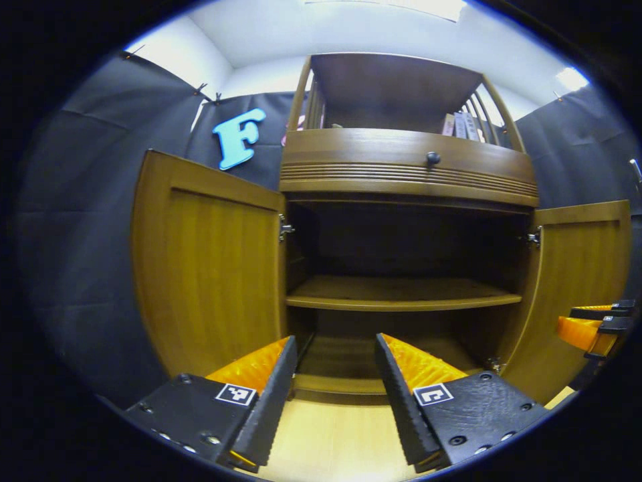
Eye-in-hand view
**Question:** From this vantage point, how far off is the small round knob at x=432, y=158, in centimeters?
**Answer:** 30.3 cm or so.

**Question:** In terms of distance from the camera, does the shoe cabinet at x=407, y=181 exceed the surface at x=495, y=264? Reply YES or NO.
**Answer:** NO

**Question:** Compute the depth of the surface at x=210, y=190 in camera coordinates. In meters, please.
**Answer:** Somewhere near 0.202 m.

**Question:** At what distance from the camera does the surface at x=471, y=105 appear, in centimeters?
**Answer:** The camera is 49.2 cm from the surface at x=471, y=105.

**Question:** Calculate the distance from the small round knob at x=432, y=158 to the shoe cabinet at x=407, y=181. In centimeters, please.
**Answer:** Best guess: 6.6 cm.

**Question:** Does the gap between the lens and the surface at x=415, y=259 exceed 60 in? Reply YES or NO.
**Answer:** NO

